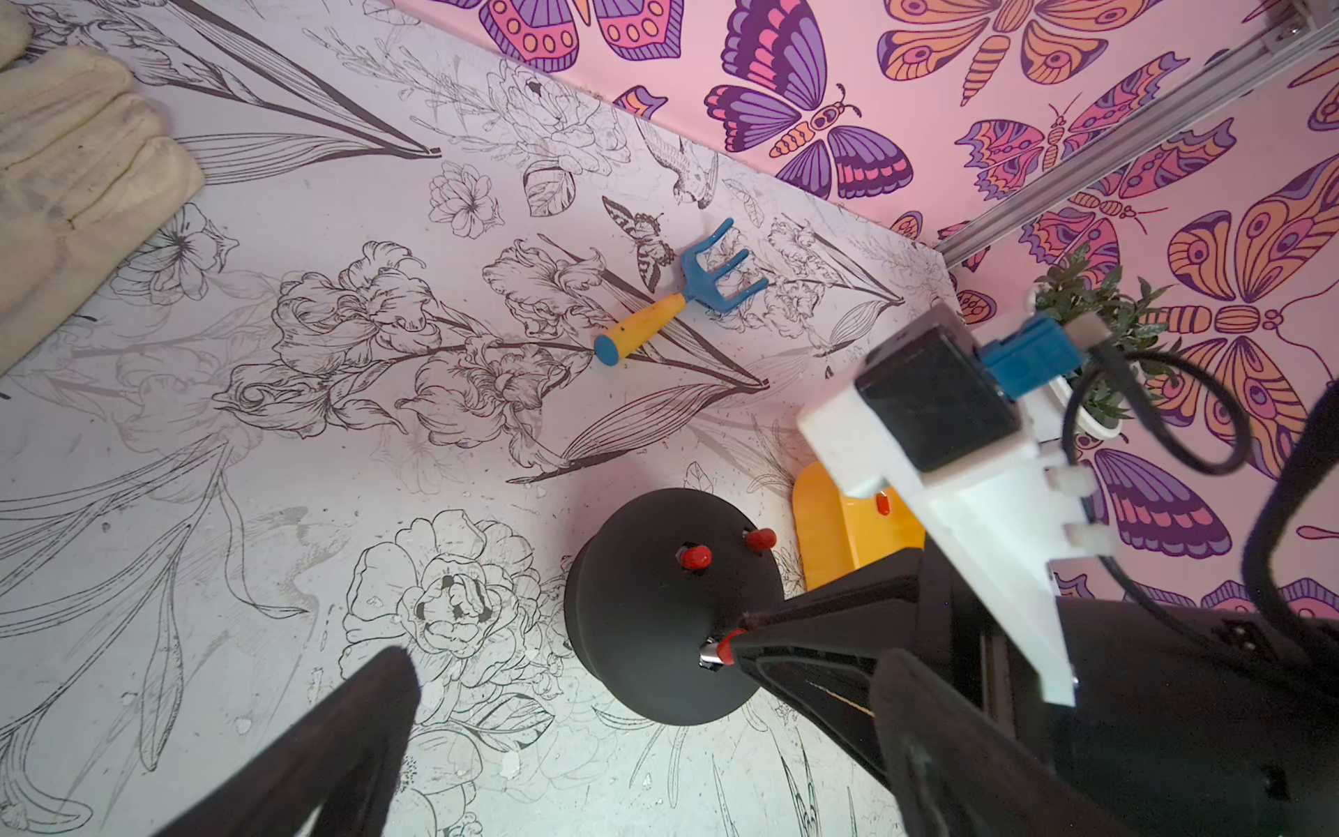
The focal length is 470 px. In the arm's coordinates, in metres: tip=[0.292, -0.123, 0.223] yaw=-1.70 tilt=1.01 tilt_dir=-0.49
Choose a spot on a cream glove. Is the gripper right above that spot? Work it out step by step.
Cream glove: at (100, 178)
Where the gripper would land: (460, 660)
Error right in the picture ~ -0.219 m
Error up in the picture ~ 0.214 m
Picture right, in the arm's axes = (cos(yaw), sin(yaw)) = (cos(-1.70), sin(-1.70)) = (-0.129, -0.992)
Picture up, in the arm's axes = (-sin(yaw), cos(yaw)) = (0.992, -0.129)
Move = error right * picture right + error up * picture up = -0.219 * (-0.129, -0.992) + 0.214 * (0.992, -0.129) = (0.241, 0.190) m
New position = tip + move = (0.292, -0.123) + (0.241, 0.190) = (0.533, 0.067) m
Distance to move = sqrt(0.241**2 + 0.190**2) = 0.307 m
Lined up (within 0.02 m)? 0.307 >= 0.02, so no
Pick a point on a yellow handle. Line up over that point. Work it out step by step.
Yellow handle: at (621, 341)
Where the gripper would land: (460, 660)
Error right in the picture ~ 0.079 m
Error up in the picture ~ 0.207 m
Picture right, in the arm's axes = (cos(yaw), sin(yaw)) = (cos(-1.70), sin(-1.70)) = (-0.129, -0.992)
Picture up, in the arm's axes = (-sin(yaw), cos(yaw)) = (0.992, -0.129)
Move = error right * picture right + error up * picture up = 0.079 * (-0.129, -0.992) + 0.207 * (0.992, -0.129) = (0.195, -0.105) m
New position = tip + move = (0.292, -0.123) + (0.195, -0.105) = (0.487, -0.228) m
Distance to move = sqrt(0.195**2 + (-0.105)**2) = 0.221 m
Already lined up (within 0.02 m)? 0.221 >= 0.02, so no
